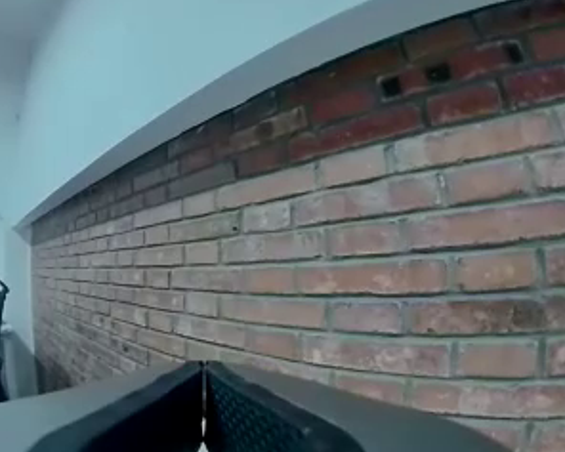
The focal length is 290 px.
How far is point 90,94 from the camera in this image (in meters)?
0.747

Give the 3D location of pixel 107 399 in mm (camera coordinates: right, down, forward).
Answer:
(-45, 49, 62)

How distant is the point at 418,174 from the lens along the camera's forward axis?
1.381 ft

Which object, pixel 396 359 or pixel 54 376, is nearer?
pixel 396 359

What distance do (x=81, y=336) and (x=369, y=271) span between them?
1.188 meters

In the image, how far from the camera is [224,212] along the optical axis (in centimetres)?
60.7

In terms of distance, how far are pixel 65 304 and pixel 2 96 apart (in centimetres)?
195.6

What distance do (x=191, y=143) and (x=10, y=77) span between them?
2441 millimetres

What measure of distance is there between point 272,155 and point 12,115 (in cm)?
248.8

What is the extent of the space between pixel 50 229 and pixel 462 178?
1.810m

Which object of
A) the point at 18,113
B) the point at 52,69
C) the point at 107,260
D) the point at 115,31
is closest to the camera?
the point at 115,31

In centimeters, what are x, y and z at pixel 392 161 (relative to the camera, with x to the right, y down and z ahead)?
(17.0, -9.7, 44.2)

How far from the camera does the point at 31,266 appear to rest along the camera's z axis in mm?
1562

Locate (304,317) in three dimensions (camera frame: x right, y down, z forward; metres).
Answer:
(0.041, 0.157, 0.495)

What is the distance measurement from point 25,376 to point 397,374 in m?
2.402

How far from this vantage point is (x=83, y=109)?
77.2 centimetres

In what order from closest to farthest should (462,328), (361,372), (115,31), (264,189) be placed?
(462,328), (361,372), (264,189), (115,31)

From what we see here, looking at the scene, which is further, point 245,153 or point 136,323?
point 136,323

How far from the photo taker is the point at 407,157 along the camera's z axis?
429 millimetres

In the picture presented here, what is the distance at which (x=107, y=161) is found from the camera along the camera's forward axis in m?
0.715

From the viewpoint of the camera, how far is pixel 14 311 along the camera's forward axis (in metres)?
1.445

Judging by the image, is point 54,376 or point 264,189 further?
point 54,376

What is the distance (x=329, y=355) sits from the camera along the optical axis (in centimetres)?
46.5
